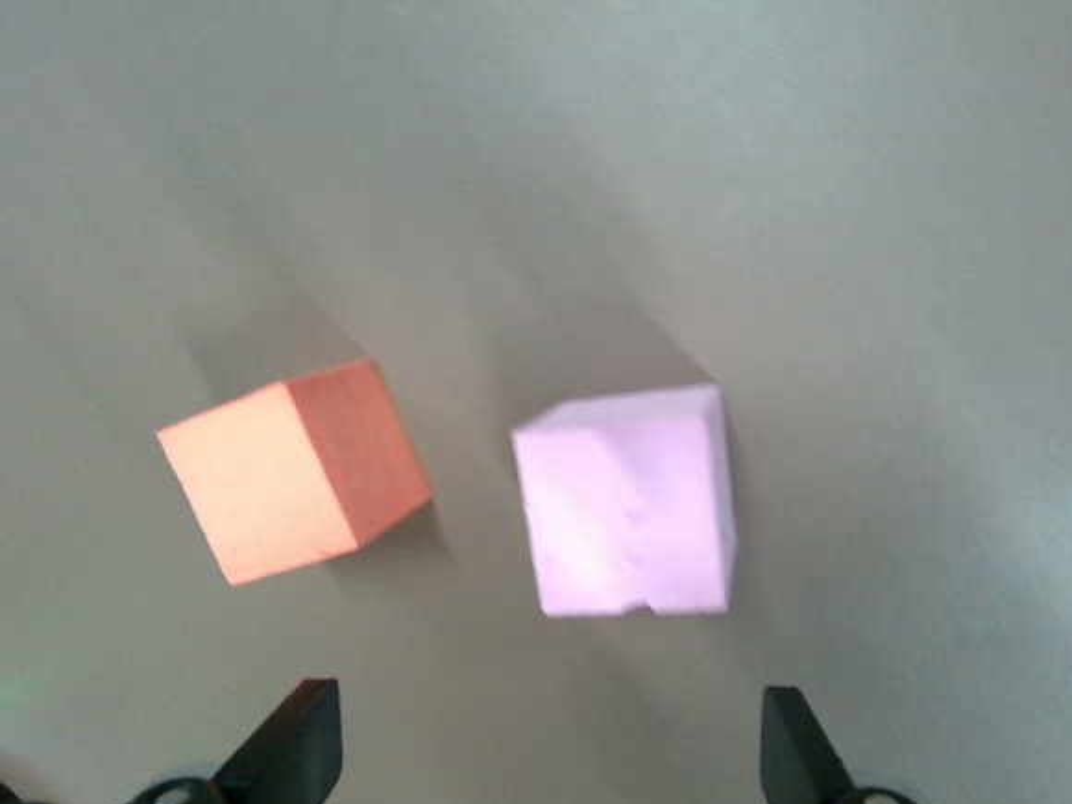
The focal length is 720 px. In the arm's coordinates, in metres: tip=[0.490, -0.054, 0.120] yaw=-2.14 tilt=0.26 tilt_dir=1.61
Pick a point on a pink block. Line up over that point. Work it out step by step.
Pink block: at (625, 479)
Going straight down, the gripper lands at: (609, 598)
Error right in the picture: about 0.006 m
Error up in the picture: about 0.039 m
Picture right, in the arm's axes = (cos(yaw), sin(yaw)) = (cos(-2.14), sin(-2.14)) = (-0.539, -0.842)
Picture up, in the arm's axes = (-sin(yaw), cos(yaw)) = (0.842, -0.539)
Move = error right * picture right + error up * picture up = 0.006 * (-0.539, -0.842) + 0.039 * (0.842, -0.539) = (0.030, -0.026) m
New position = tip + move = (0.490, -0.054) + (0.030, -0.026) = (0.520, -0.080) m
Distance to move = sqrt(0.030^2 + (-0.026)^2) = 0.040 m
Lined up to begin with (within 0.02 m)? 0.040 >= 0.02, so no
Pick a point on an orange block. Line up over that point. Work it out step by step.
Orange block: at (302, 470)
Going straight down, the gripper lands at: (609, 598)
Error right in the picture: about -0.106 m
Error up in the picture: about 0.038 m
Picture right, in the arm's axes = (cos(yaw), sin(yaw)) = (cos(-2.14), sin(-2.14)) = (-0.539, -0.842)
Picture up, in the arm's axes = (-sin(yaw), cos(yaw)) = (0.842, -0.539)
Move = error right * picture right + error up * picture up = -0.106 * (-0.539, -0.842) + 0.038 * (0.842, -0.539) = (0.089, 0.069) m
New position = tip + move = (0.490, -0.054) + (0.089, 0.069) = (0.579, 0.015) m
Distance to move = sqrt(0.089^2 + 0.069^2) = 0.113 m
Lined up to begin with (within 0.02 m)? 0.113 >= 0.02, so no
